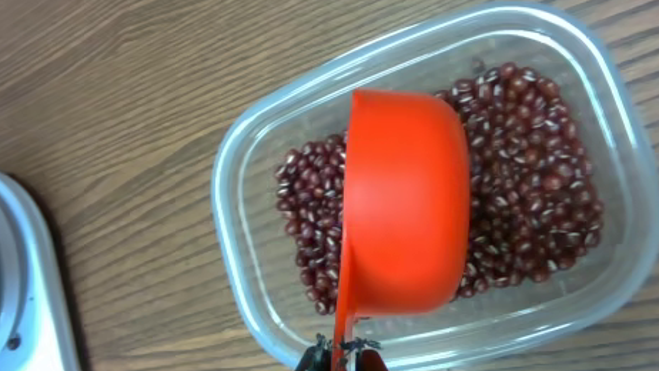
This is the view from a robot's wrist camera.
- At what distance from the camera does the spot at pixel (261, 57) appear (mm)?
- It's about 278 millimetres away.
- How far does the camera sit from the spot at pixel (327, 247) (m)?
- Somewhere near 0.218 metres.
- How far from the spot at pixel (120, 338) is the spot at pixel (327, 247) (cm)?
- Approximately 18.2 centimetres.
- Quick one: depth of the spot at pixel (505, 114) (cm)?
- The spot at pixel (505, 114) sits about 19.0 centimetres away.
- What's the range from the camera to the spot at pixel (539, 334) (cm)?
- It's about 14.9 centimetres away.
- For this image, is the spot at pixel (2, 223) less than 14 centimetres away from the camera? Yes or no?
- No
